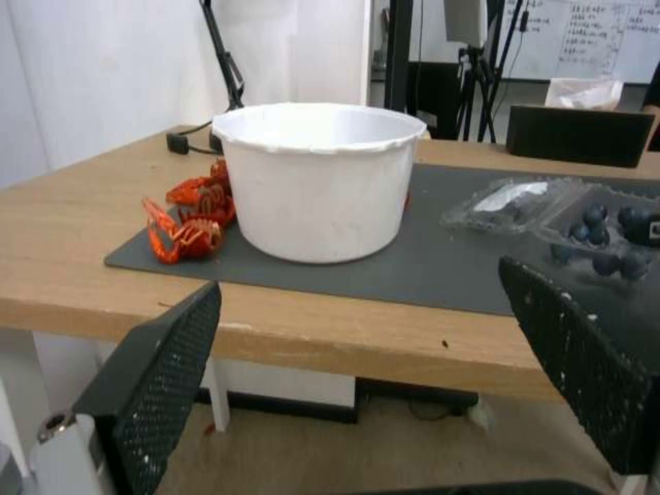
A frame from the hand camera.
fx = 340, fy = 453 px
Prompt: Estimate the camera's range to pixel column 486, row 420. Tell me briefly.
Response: Somewhere near 45.7 inches.

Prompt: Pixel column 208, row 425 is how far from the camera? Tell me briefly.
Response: 44.2 inches.

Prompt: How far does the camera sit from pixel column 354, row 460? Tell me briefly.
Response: It's roughly 40.9 inches from the lens.

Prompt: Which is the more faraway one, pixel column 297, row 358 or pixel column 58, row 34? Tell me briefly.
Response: Pixel column 58, row 34 is more distant.

